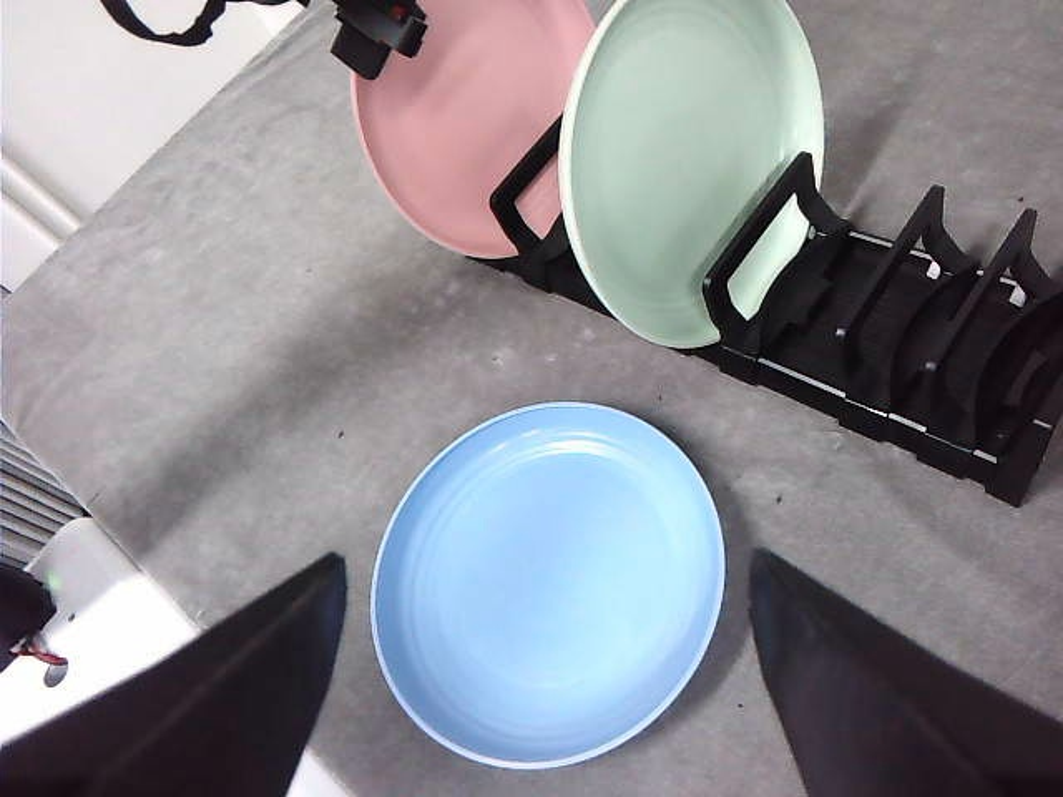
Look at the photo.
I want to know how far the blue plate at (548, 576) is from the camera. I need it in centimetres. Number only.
41.6
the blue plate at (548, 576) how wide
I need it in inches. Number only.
7.7
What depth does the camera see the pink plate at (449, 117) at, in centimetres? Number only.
51.1
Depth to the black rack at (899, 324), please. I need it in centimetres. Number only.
41.3
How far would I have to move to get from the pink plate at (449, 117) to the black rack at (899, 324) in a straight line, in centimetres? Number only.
31.6
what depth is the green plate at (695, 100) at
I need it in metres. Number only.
0.414
